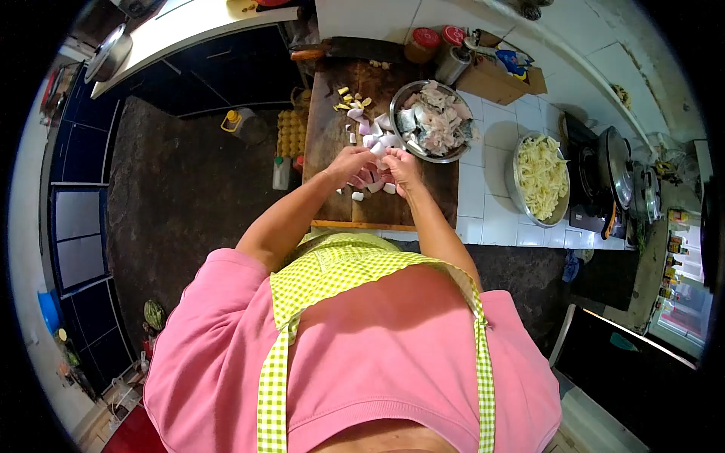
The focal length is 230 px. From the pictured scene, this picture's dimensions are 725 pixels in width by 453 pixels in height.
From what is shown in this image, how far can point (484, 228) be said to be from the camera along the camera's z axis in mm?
633

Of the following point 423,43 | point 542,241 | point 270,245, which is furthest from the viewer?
point 542,241

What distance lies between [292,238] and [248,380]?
0.257 m

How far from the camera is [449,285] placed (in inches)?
9.33

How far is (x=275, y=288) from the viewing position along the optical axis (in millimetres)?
198

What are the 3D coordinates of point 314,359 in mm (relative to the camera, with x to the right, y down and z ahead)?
(-37, 91, 149)

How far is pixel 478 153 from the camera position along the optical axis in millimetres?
604

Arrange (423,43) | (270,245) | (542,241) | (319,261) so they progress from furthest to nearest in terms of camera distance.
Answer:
(542,241), (423,43), (270,245), (319,261)

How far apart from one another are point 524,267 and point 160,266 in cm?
287.6

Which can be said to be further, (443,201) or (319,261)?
(443,201)

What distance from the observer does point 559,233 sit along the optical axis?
688mm

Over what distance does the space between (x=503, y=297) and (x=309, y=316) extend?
25.4 cm

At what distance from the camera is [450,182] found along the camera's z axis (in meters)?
0.569

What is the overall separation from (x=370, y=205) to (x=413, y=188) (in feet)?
0.484

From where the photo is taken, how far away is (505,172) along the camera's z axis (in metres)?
0.619

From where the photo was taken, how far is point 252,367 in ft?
0.435

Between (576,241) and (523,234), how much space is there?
387 millimetres

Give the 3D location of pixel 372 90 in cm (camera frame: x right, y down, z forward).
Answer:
(2.0, -38.0, 52.7)

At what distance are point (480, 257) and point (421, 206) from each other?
122.1cm

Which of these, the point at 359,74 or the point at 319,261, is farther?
the point at 359,74

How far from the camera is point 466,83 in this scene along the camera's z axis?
513 mm

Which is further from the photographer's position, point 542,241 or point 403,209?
point 542,241

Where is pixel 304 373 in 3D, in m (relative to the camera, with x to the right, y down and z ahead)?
(-0.042, 0.097, 0.138)
